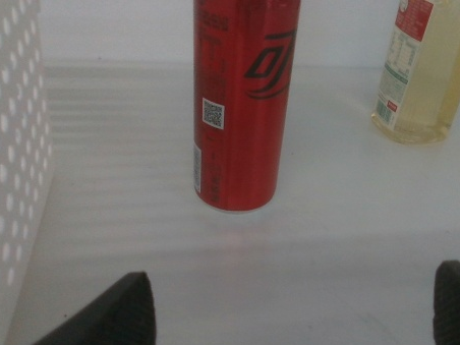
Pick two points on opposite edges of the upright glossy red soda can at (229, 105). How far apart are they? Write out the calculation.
Real span ~ 5.3 cm
Endpoints: (194, 105), (286, 105)
Span in pixels = 286 - 194 = 92 px
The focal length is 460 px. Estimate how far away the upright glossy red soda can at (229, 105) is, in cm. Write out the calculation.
Depth = focal length * real span / span in pixels = 460 * 5.3 / 92 = 26.5 cm
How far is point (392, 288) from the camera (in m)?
0.278
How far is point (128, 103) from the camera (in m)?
0.426
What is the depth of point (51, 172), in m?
0.304
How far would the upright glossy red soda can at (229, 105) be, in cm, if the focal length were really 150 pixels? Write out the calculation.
Depth = focal length * real span / span in pixels = 150 * 5.3 / 92 = 8.6 cm
